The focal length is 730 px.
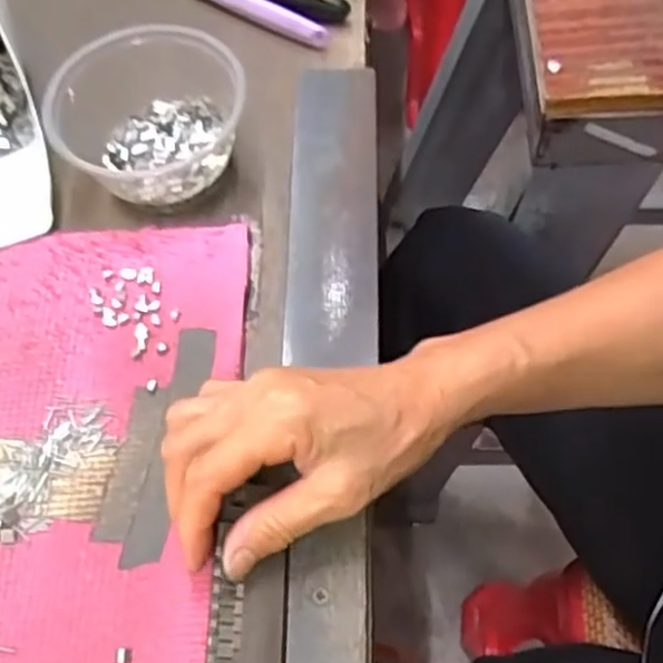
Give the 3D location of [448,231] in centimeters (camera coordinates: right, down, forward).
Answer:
(9.6, -7.9, 61.3)

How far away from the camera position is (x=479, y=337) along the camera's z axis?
33.9cm

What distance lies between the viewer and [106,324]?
39.0 cm

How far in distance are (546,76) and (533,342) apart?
0.269m

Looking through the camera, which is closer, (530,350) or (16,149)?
(530,350)

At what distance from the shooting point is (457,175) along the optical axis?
39.37 inches

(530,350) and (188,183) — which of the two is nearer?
(530,350)

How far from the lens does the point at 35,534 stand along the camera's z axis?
336 mm

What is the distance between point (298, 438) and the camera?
0.291 metres

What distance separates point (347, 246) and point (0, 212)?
0.661ft

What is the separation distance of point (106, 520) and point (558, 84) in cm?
40.4

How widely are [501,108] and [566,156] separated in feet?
1.286

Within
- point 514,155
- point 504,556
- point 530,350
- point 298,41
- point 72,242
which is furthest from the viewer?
point 514,155

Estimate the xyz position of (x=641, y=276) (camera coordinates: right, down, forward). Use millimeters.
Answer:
(148, -25, 353)

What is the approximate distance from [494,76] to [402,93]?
22.89 inches

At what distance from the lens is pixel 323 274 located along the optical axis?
0.405 meters

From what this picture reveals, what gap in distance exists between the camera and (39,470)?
0.351 metres

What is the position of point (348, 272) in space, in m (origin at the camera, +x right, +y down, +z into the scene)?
(0.009, -0.030, 0.406)

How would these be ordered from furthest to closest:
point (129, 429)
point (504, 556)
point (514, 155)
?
point (514, 155)
point (504, 556)
point (129, 429)

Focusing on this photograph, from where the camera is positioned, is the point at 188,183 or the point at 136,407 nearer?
the point at 136,407

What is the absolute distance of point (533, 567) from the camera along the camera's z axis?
98.8 centimetres

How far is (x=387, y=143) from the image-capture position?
1.435 metres

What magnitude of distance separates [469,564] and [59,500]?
0.762 meters
